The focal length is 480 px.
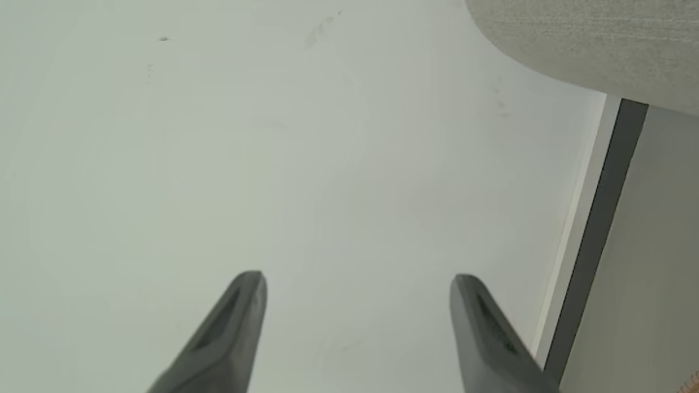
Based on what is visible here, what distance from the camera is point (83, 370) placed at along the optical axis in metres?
0.64

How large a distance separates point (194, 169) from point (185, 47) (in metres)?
0.14

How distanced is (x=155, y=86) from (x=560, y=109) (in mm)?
491

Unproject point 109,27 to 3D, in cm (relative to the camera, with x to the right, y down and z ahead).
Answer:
(-25.0, -17.5, 51.9)

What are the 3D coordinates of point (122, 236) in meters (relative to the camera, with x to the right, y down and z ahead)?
(-0.281, 0.049, 0.590)

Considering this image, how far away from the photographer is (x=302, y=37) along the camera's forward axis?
549 mm

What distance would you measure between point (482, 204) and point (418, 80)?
0.621ft

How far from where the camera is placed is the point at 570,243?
2.228ft

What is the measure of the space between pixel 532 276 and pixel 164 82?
1.835ft

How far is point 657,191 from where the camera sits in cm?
60.0

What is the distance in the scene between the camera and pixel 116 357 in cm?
64.4

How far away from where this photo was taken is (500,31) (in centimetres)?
36.7

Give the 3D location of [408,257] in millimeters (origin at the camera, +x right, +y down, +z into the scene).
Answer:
(81, 85, 656)

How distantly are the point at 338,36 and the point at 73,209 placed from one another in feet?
1.22

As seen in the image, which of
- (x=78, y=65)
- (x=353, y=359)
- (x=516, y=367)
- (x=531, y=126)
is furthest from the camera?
(x=353, y=359)

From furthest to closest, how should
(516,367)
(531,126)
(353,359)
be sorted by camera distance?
(353,359)
(531,126)
(516,367)

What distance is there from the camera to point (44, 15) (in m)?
0.51

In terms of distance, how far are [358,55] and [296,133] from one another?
4.48 inches

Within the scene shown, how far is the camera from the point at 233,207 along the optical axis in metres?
0.60

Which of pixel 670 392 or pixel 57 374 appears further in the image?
pixel 57 374

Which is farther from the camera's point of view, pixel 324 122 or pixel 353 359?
pixel 353 359

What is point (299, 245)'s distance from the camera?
0.63m

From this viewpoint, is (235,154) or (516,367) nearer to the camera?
(516,367)
